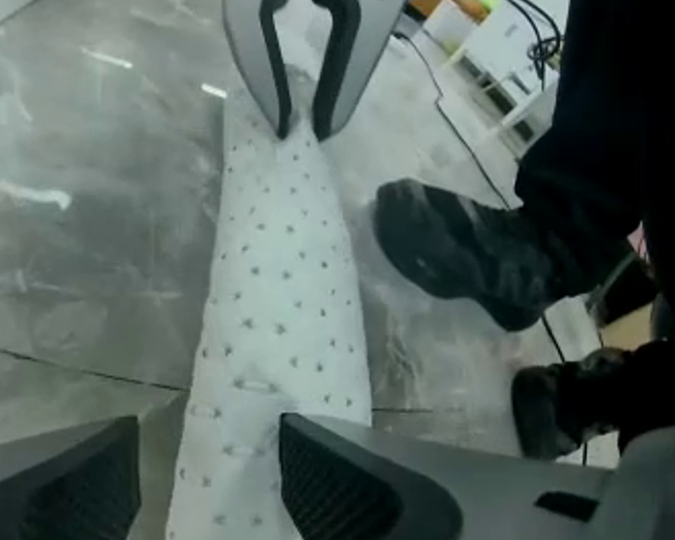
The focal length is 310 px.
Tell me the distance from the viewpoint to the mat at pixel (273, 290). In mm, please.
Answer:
Approx. 131 mm.
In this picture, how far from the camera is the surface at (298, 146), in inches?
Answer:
Approx. 7.0 in.
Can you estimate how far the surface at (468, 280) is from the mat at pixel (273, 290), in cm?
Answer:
Approx. 23.8 cm.
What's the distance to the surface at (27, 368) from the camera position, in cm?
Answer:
Approx. 8.9 cm.
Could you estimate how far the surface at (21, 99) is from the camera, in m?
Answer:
Approx. 0.129 m.
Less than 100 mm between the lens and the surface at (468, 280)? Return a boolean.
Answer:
False
